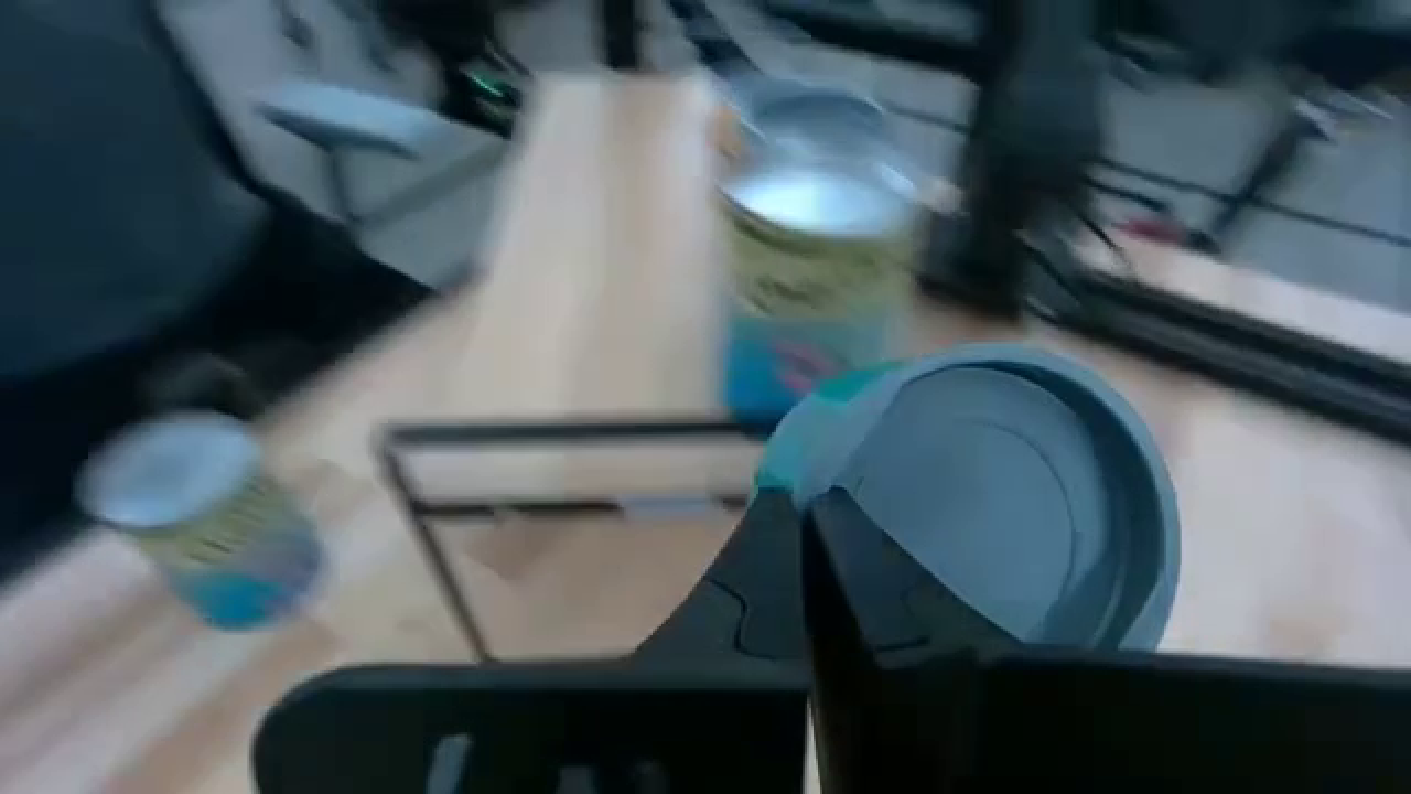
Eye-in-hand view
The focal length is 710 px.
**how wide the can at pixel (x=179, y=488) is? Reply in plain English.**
The can at pixel (x=179, y=488) measures 6.8 centimetres across.

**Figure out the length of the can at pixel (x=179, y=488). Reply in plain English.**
From one end to the other, the can at pixel (x=179, y=488) is roughly 11.9 centimetres.

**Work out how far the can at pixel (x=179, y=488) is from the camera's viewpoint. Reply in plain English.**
The distance from the camera to the can at pixel (x=179, y=488) is 32.0 centimetres.

